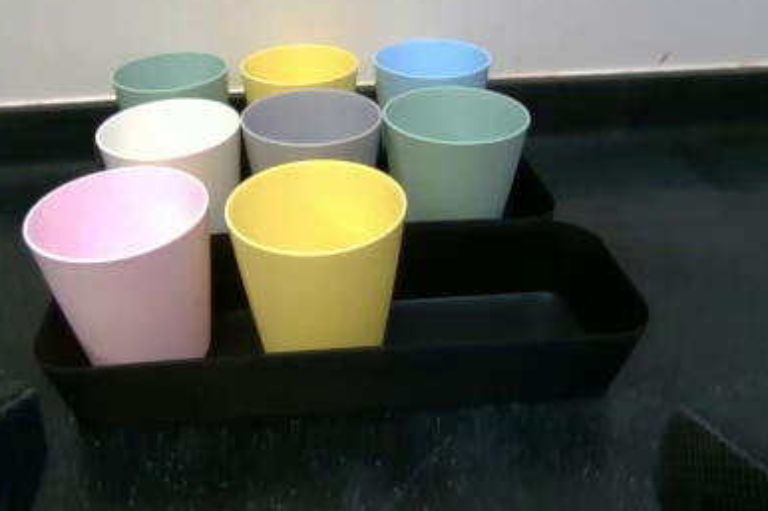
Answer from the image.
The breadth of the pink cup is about sixty-seven millimetres.
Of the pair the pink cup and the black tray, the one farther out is the black tray.
